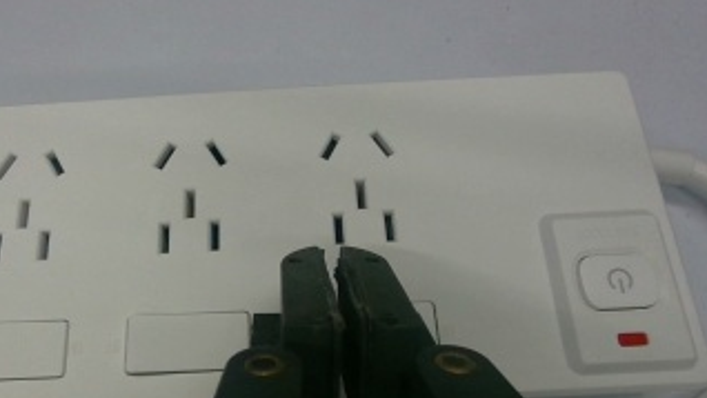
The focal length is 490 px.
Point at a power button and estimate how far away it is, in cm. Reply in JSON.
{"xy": [616, 276], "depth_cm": 11.3}
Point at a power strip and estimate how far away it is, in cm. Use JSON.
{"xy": [72, 234], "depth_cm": 12.4}
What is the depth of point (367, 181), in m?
0.125
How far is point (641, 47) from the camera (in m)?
0.165
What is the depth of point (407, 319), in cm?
7.5
